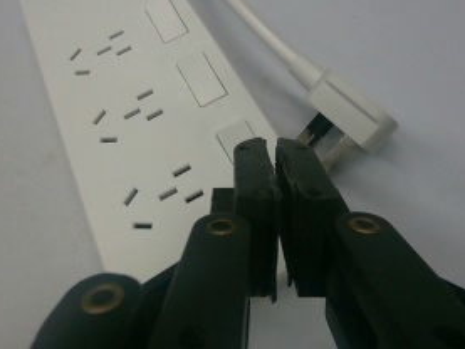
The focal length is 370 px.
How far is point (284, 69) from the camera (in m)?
0.194
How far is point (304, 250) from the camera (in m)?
0.076
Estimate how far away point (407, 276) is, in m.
0.058
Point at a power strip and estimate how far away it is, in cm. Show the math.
Location: (155, 108)
Opposite edges: (62, 136), (237, 78)
Apparent size = √((237 - 62)² + (136 - 78)²) = 184 px
True size ≈ 8.5 cm
Distance from the camera = focal length · true size / apparent size = 370 · 8.5 / 184 = 17.1 cm
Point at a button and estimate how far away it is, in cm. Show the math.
Location: (197, 72)
Opposite edges: (188, 86), (214, 71)
Apparent size = √((214 - 188)² + (86 - 71)²) = 30 px
True size ≈ 1.4 cm
Distance from the camera = focal length · true size / apparent size = 370 · 1.4 / 30 = 17.3 cm
